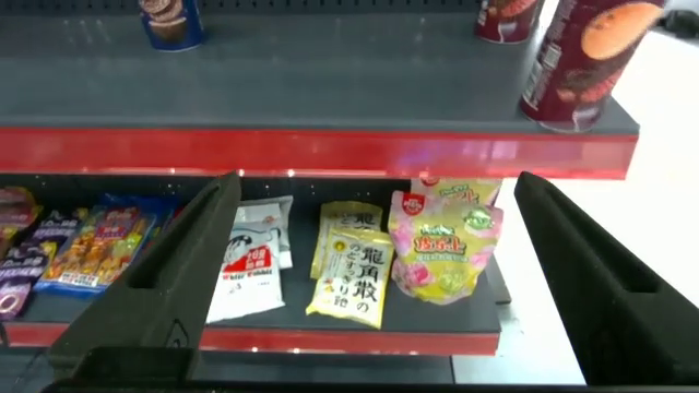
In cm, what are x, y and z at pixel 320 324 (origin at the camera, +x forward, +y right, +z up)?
(61.7, -5.2, -21.8)

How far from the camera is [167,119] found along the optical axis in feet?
1.02

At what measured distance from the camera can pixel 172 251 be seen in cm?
8.9

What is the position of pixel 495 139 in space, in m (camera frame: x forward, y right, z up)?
(0.304, 0.121, 0.048)

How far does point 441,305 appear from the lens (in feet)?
2.13

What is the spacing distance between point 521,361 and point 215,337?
2.980ft

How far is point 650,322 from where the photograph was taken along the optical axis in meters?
0.07

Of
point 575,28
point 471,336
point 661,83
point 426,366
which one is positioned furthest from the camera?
point 661,83

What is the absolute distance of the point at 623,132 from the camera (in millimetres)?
304

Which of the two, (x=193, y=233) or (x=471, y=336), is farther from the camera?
(x=471, y=336)

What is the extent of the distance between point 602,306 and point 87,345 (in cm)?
10.5

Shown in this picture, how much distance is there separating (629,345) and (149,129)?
33.6 centimetres

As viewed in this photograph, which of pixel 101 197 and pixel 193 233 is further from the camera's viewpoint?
pixel 101 197

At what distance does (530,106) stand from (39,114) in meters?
0.43

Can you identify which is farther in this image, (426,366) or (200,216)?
(426,366)

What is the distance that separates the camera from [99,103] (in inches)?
13.37

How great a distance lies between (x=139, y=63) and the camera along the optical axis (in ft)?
1.33

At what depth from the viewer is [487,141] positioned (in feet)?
1.00

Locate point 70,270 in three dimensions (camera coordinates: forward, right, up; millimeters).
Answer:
(666, -519, -135)

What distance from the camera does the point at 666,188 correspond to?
1.58 m

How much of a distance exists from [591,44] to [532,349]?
1.10 m

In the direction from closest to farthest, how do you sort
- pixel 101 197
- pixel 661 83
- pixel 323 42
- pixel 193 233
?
pixel 193 233 < pixel 323 42 < pixel 101 197 < pixel 661 83

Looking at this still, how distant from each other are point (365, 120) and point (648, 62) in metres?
2.69
